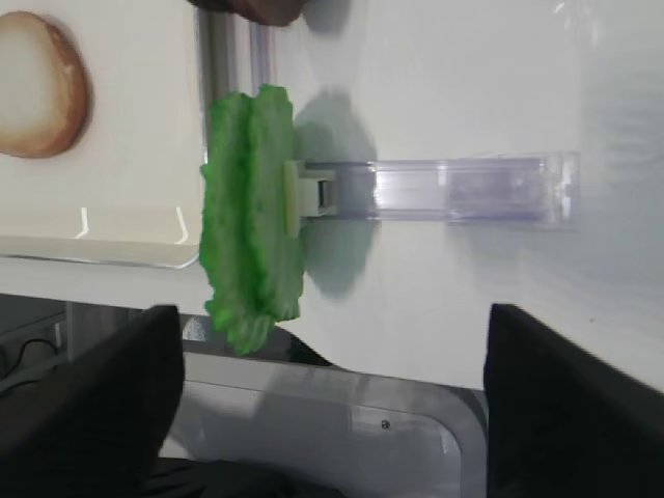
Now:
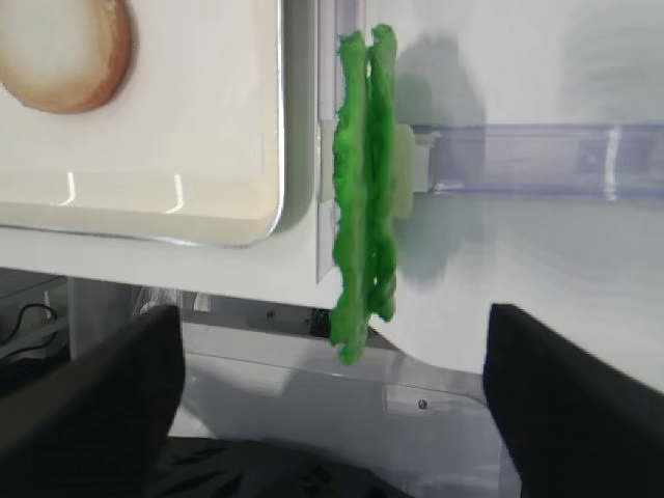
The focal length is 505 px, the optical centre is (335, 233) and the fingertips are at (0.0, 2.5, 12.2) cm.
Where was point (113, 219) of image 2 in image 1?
[73, 247]
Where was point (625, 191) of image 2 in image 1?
[493, 216]
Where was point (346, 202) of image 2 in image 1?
[206, 218]
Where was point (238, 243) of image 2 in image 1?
[175, 264]
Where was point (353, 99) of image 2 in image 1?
[216, 142]
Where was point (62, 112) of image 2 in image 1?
[30, 157]
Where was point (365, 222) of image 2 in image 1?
[235, 236]
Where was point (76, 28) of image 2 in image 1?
[40, 88]
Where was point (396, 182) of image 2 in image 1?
[266, 205]
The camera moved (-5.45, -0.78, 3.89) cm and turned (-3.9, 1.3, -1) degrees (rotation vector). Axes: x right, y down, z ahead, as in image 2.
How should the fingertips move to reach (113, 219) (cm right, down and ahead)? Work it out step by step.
Same point in image 1: (73, 247)
Lens distortion: small
Corrected for the turn = (73, 247) rotated by (3.9, -1.3, 1) degrees = (58, 208)
Shift in x = 58 − 113 = -55 px
Pixels from centre = 58 − 335 = -277 px
Depth = (focal length × move right − pixels from centre × move ahead) / shift = (505 × (-5.45) − (-277) × 3.89) / (-55) = (-2752.25 − (-1077.53)) / (-55) = -1674.72 / (-55) = 30.4 cm
Right of the camera ≈ -13.2 cm
Down from the camera ≈ -0.8 cm
Offset = (right, down, depth) − fingertips = (-13.2, -0.8, 30.4) − (0.0, 2.5, 12.2) = (-13.2, -3.3, 18.2) cm
If I closed now, would that point be between the fingertips? no
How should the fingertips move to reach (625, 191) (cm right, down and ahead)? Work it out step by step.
Same point in image 1: (493, 216)
Lens distortion: small
Corrected for the turn = (493, 216) rotated by (3.9, -1.3, 1) degrees = (482, 184)
Shift in x = 482 − 625 = -143 px
Pixels from centre = 482 − 335 = 147 px
Depth = (focal length × move right − pixels from centre × move ahead) / shift = (505 × (-5.45) − 147 × 3.89) / (-143) = (-2752.25 − 571.83) / (-143) = -3324.08 / (-143) = 23.2 cm
Right of the camera = (x − centre x) × depth / focal length = (625 − 335) × 23.2 / 505 = 13.3 cm
Down from the camera = (y − centre y) × depth / focal length = (191 − 233) × 23.2 / 505 = -1.9 cm
Offset = (right, down, depth) − fingertips = (13.3, -1.9, 23.2) − (0.0, 2.5, 12.2) = (13.3, -4.4, 11.0) cm
If I closed now, would that point be between the fingertips? no
